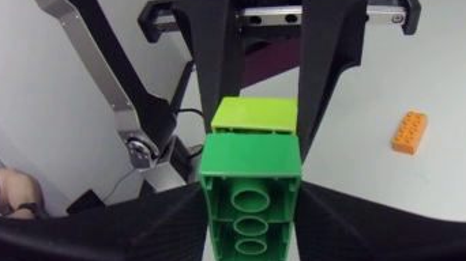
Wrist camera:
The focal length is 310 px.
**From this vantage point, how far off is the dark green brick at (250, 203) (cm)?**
11.0 centimeters.

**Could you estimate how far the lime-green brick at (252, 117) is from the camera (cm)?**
12.0 centimeters.

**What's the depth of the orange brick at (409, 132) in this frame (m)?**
0.397 meters.

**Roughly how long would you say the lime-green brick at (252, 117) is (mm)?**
31 millimeters.

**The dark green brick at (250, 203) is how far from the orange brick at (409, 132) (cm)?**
36.0 centimeters.

